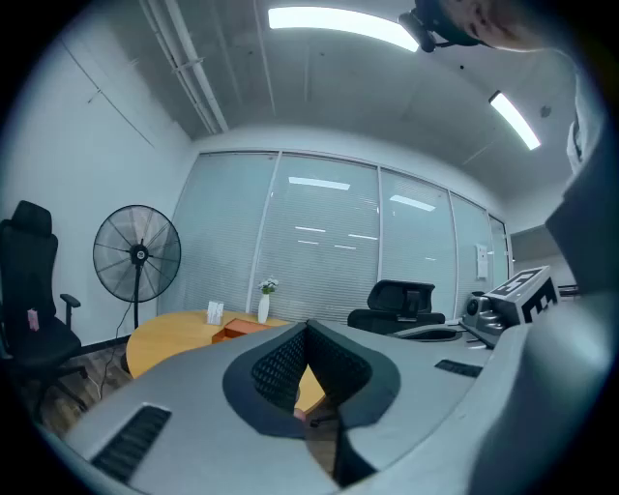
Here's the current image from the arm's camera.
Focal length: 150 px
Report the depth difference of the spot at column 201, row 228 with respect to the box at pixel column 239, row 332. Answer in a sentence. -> The depth of the spot at column 201, row 228 exceeds that of the box at pixel column 239, row 332 by 0.6 m.
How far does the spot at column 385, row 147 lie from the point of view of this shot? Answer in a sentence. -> The camera sees the spot at column 385, row 147 at a depth of 1.5 m.
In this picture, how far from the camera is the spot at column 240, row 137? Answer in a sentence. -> Along the camera's viewing axis, the spot at column 240, row 137 is 1.5 m out.
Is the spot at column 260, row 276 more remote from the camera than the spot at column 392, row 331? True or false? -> True
